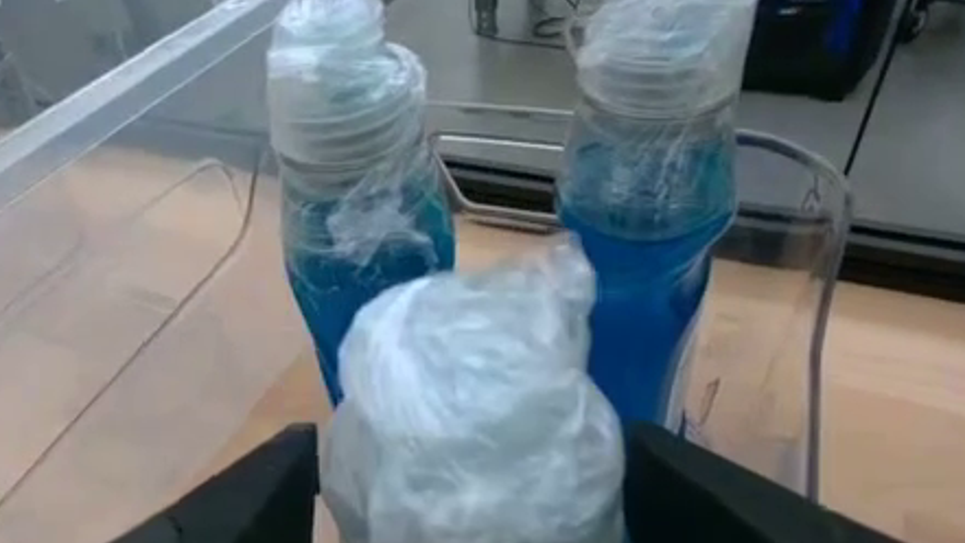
What is the Euclidean distance from the gripper fingertips to the blue bottle?
Answer: 2.3 centimetres.
